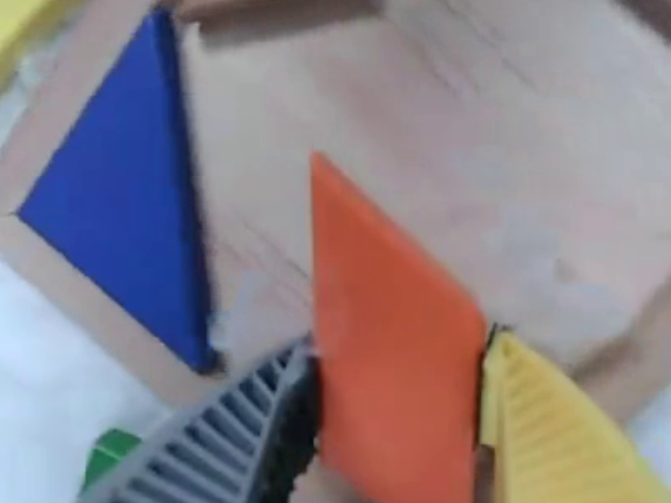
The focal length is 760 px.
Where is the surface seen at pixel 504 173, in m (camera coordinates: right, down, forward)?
(0.030, -0.014, 0.136)

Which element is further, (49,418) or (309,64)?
(49,418)

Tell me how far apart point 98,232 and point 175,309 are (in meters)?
0.022

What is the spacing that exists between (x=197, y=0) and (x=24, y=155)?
0.047 m

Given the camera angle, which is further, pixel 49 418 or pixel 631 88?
pixel 49 418

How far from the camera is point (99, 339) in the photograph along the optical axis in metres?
0.159

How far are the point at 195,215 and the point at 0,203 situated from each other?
0.040m

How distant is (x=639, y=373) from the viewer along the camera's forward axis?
139 millimetres

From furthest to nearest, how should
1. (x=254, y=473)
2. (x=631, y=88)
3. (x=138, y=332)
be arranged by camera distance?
(x=138, y=332), (x=631, y=88), (x=254, y=473)

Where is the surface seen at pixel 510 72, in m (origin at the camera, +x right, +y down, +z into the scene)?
(0.031, -0.031, 0.132)

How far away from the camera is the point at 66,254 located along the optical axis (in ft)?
0.509

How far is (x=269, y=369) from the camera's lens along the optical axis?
124 mm

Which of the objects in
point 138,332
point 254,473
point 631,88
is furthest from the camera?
point 138,332

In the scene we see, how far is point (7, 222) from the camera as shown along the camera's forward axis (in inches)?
6.14

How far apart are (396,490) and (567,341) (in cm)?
4.1

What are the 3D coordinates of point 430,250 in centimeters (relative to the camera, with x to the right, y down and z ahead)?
(1.8, 0.0, 14.1)

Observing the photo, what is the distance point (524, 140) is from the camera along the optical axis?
13.4cm

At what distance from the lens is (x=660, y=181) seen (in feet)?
0.431

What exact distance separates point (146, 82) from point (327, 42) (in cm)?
3.5

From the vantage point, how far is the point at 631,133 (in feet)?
0.428

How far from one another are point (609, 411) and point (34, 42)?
5.20 inches

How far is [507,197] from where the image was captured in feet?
0.449
